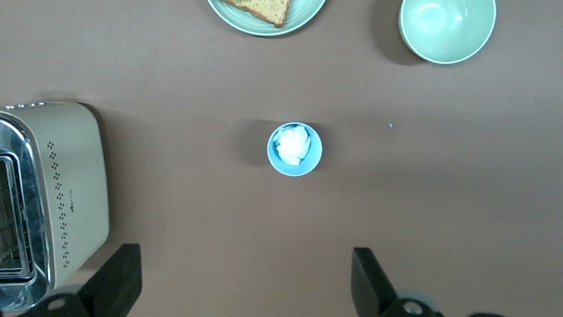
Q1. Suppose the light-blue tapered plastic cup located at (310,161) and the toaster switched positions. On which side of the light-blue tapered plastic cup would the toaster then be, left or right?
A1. right

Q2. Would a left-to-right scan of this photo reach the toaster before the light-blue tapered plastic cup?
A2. yes

